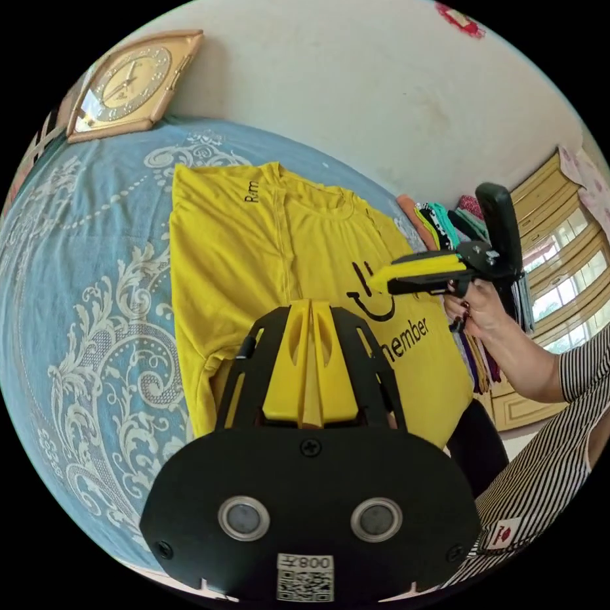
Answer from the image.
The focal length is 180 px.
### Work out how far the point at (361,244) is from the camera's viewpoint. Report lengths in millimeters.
Roughly 428mm

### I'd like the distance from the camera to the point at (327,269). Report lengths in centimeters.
Roughly 33.2cm

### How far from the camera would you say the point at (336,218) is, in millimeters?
Roughly 422mm

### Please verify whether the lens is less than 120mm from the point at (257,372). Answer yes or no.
Yes

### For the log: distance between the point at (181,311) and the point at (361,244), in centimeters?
Roughly 40.3cm

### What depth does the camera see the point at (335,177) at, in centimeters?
Roughly 54.7cm

